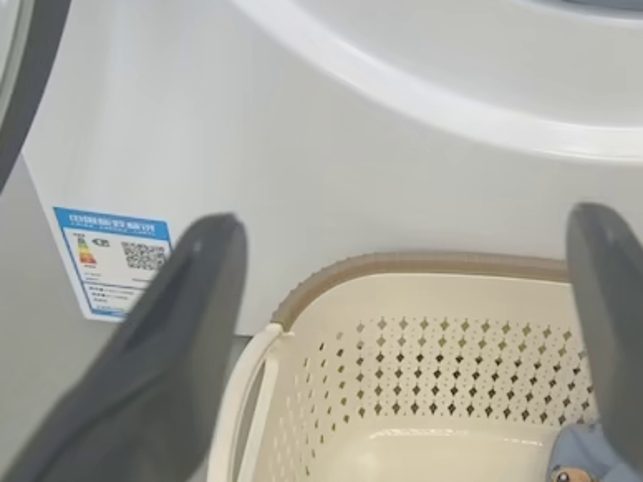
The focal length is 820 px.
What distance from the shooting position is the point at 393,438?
1.808 feet

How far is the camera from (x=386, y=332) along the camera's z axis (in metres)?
0.50

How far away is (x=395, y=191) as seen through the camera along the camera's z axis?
436mm

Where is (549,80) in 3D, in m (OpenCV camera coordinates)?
(0.111, -0.076, 0.381)

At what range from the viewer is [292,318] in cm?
44.5

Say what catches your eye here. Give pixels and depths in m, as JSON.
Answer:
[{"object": "basket", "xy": [395, 356], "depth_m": 0.515}]

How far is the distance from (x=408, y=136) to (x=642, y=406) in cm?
33.3

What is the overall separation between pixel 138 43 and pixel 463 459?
0.33 m

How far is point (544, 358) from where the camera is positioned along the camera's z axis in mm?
504

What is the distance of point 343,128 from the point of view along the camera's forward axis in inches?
15.95

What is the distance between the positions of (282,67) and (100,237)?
0.19m

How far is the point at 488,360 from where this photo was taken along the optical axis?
0.51 m

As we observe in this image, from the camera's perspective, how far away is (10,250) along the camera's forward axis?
25.47 inches

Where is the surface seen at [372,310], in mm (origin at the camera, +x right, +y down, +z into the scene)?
(32, 39, 484)
